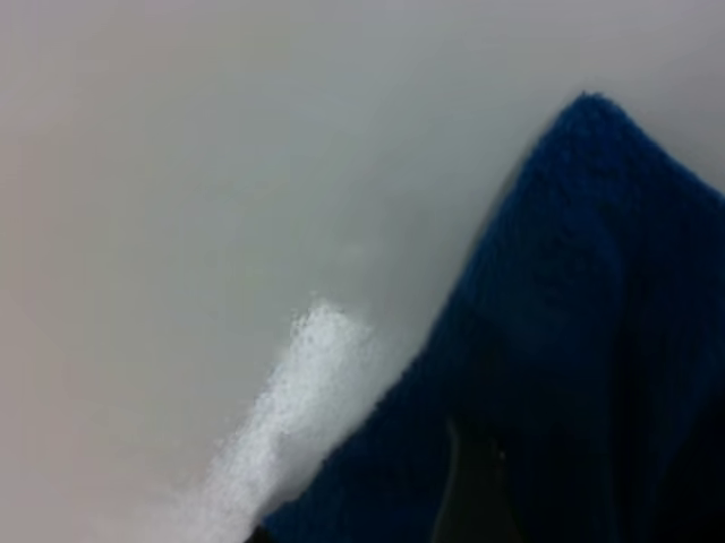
How far is the spot at pixel (409,363) from where the picture was taken (centimeters)? Roughly is fine. Use a full sentence.
Answer:
In this image, the depth of the spot at pixel (409,363) is roughly 15 centimetres.
Say the depth of the rag at (566,373). [centimeters] Roughly is fine. Use a full sentence.
Answer:
From the viewpoint of this photo, the rag at (566,373) is 15 centimetres away.
distance camera the spot at pixel (107,362)
[centimeters] Roughly is fine. Use a full sentence.
Answer:
The estimated depth of the spot at pixel (107,362) from the camera is 14 centimetres.
